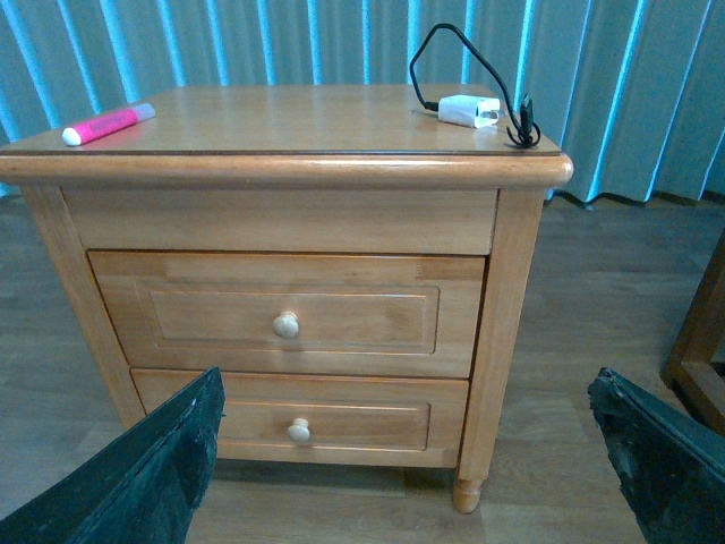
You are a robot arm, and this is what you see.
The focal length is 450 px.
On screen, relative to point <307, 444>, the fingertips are higher.
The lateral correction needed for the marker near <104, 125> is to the left.
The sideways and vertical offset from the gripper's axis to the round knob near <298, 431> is 8 cm left and 33 cm down.
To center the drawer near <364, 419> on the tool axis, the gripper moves 1 cm left and 33 cm down.
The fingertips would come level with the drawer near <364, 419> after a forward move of 29 cm.
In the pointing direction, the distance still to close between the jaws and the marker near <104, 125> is 35 cm.
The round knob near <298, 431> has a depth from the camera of 51 cm.
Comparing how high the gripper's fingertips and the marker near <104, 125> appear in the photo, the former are lower.
